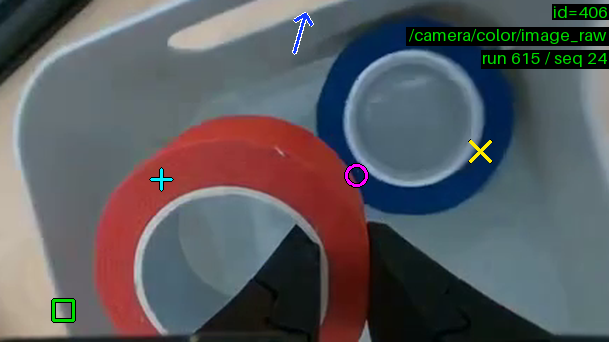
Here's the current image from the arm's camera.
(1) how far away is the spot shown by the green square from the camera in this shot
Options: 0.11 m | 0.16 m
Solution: 0.11 m
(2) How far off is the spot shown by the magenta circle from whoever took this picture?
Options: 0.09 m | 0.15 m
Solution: 0.15 m
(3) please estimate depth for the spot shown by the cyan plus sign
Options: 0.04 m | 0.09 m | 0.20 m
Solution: 0.09 m
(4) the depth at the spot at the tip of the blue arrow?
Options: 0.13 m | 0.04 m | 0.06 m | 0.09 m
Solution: 0.13 m
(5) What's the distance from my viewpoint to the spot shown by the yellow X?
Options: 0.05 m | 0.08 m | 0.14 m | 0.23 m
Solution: 0.14 m
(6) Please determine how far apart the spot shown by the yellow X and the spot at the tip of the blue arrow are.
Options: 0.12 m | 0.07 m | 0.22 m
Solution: 0.07 m
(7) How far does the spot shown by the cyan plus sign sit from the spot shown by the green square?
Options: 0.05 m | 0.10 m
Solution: 0.05 m
